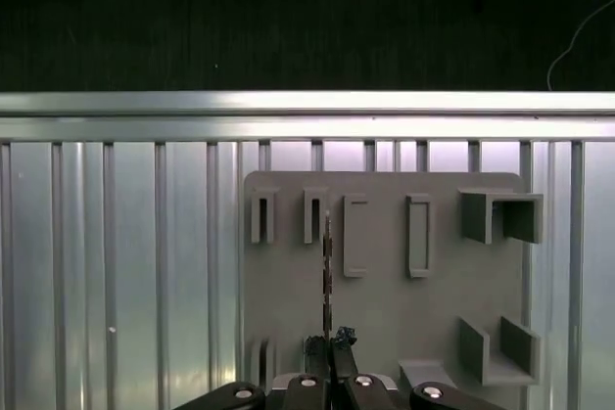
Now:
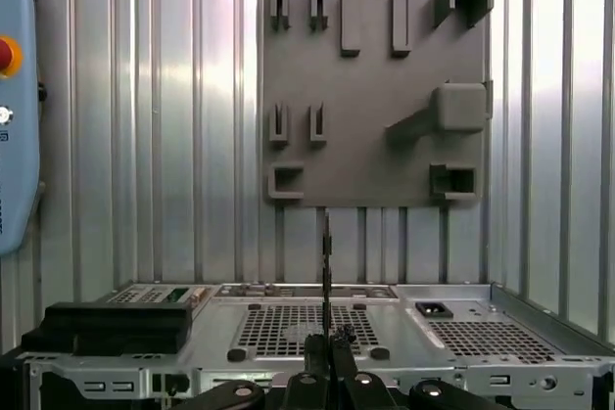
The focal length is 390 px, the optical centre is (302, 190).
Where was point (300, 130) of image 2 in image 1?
[289, 367]
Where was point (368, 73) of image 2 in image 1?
[376, 298]
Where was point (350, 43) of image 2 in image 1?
[353, 268]
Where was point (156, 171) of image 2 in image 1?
[110, 409]
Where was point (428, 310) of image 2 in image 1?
out of view
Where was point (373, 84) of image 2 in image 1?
[382, 311]
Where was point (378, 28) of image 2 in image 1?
[390, 241]
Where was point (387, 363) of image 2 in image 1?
out of view
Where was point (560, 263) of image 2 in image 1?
out of view
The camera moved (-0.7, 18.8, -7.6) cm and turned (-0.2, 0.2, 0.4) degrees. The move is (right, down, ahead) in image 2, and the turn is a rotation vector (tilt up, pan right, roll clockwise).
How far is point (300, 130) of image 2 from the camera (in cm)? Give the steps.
In image 1: (289, 367)
Lens distortion: small
With the camera's turn undone = (289, 367) rotated by (0.2, -0.2, -0.4) degrees = (289, 365)
Disparity in y = 365 - 130 = 235 px
Pixels from centre = 365 - 190 = 175 px
Depth = (focal length * move down - pixels from centre * move ahead) / disparity = (390 * 18.8 - 175 * (-7.6)) / 235 = (7332 - (-1330)) / 235 = 8662 / 235 = 36.9 cm
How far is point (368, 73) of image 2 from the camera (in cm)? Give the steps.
In image 1: (376, 298)
Lens distortion: small
With the camera's turn undone = (376, 298) rotated by (0.2, -0.2, -0.4) degrees = (375, 296)
Disparity in y = 296 - 73 = 223 px
Pixels from centre = 296 - 190 = 106 px
Depth = (focal length * move down - pixels from centre * move ahead) / disparity = (390 * 18.8 - 106 * (-7.6)) / 223 = (7332 - (-805.6)) / 223 = 8137.6 / 223 = 36.5 cm
